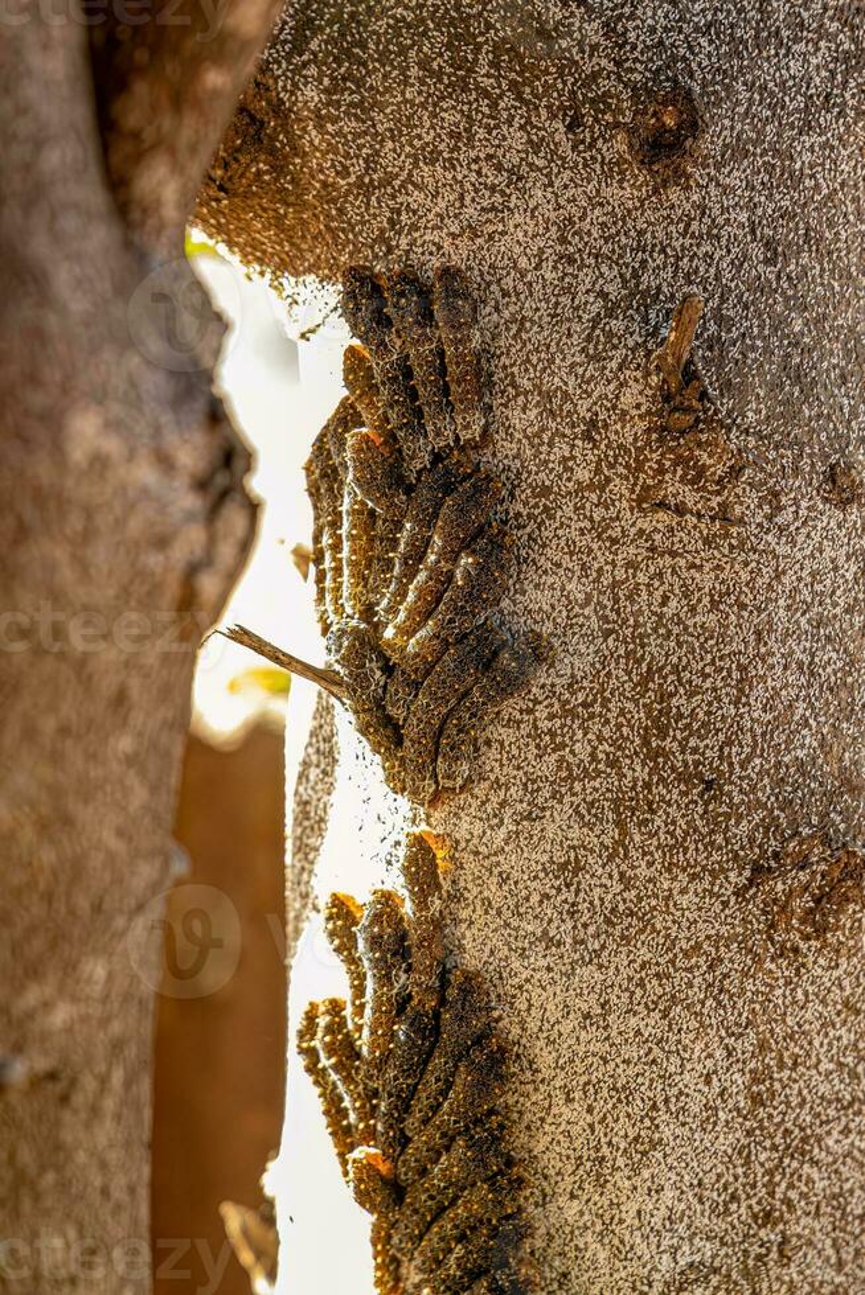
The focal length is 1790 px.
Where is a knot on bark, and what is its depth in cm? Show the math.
Pixel: (665, 132)
Endpoints: (655, 177), (679, 85)
Apparent size = sqrt((679 - 655)^2 + (177 - 85)^2) = 95 px
True size: about 1.8 cm
Depth = focal length * true size / apparent size = 1790 * 1.8 / 95 = 33.9 cm
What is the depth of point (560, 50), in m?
0.34
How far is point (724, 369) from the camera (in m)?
0.34
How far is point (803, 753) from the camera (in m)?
0.36
